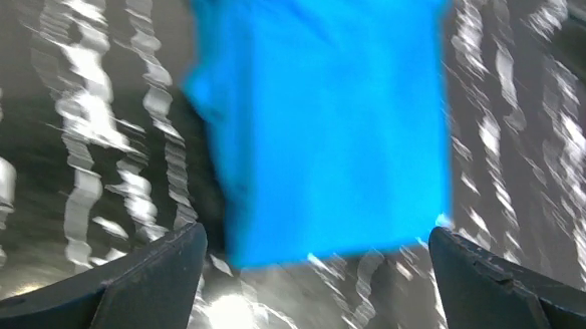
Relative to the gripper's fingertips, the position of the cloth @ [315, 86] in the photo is higher.
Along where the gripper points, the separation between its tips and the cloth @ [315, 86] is 11.5 cm.
